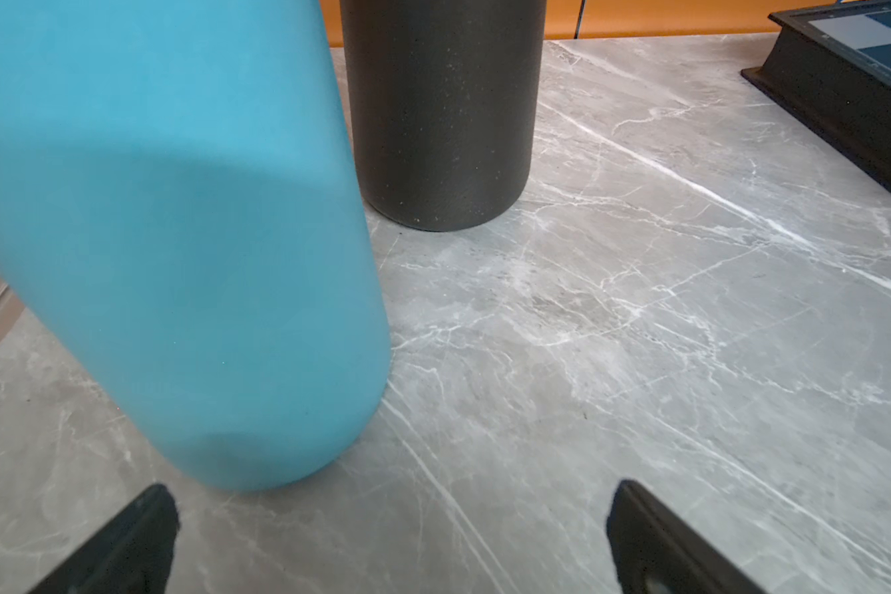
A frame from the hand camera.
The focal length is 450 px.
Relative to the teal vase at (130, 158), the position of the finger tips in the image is lower.
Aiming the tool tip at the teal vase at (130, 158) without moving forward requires 4 centimetres left and 7 centimetres up.
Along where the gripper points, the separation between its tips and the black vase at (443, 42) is 12 centimetres.
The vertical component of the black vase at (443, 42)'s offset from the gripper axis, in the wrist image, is 8 centimetres up.
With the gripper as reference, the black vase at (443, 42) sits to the right.
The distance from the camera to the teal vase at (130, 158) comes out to 7 centimetres.
